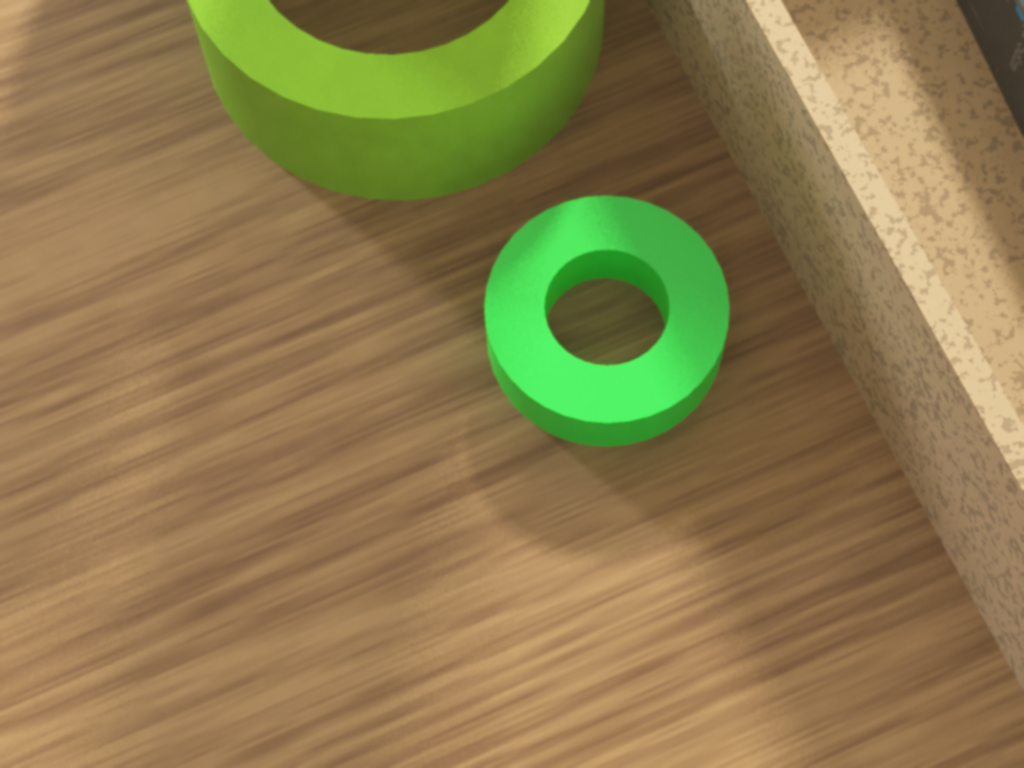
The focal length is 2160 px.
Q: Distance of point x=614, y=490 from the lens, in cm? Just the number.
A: 55.3
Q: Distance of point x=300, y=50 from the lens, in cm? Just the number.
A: 54.4
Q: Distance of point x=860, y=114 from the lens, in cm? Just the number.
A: 58.5
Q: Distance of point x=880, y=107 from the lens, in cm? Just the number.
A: 58.6
